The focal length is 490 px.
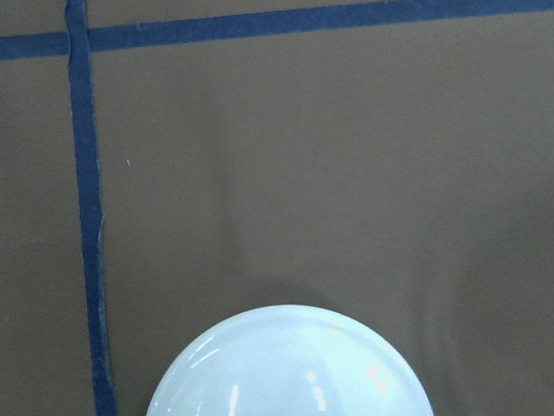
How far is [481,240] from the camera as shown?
0.202 m

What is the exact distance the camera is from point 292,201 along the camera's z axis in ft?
0.658

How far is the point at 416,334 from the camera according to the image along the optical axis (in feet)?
0.656

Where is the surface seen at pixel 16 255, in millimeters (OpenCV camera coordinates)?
(-108, 20, 198)

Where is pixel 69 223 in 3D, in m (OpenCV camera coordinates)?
(-0.086, 0.006, 0.198)

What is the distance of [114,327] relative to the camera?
19.7 cm

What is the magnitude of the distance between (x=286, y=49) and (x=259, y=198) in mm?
62

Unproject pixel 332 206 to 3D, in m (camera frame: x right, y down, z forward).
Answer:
(0.023, -0.001, 0.201)

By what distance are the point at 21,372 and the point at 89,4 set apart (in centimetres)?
15.5

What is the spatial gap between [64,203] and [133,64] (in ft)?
0.211

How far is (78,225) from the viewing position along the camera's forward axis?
0.198 m

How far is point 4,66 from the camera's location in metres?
0.200

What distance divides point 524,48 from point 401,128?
0.061 meters

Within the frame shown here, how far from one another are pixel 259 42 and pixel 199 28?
25 millimetres

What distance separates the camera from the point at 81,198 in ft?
0.652

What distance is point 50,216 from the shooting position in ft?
0.651

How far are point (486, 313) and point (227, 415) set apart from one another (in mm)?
112

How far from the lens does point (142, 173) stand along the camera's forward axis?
200 millimetres
